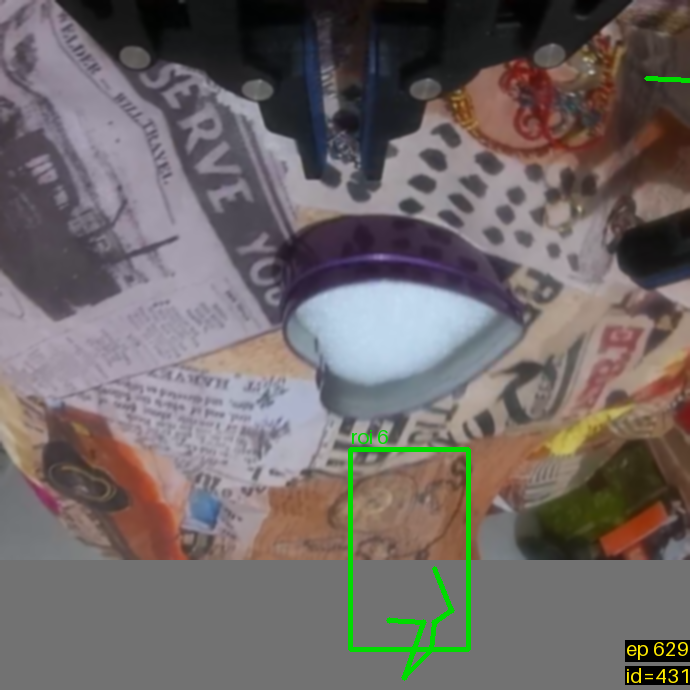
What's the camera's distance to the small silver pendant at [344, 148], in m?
0.13 metres
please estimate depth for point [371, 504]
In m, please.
0.49 metres
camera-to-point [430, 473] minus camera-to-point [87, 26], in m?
0.44 metres
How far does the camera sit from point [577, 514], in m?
1.19 metres
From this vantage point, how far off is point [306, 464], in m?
0.26 metres
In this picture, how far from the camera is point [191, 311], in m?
0.17 metres
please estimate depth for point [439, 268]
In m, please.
0.14 metres
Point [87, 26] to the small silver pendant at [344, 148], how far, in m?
0.09 metres
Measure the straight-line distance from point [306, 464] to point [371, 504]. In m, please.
0.30 metres
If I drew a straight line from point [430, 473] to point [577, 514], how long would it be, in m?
1.27 metres
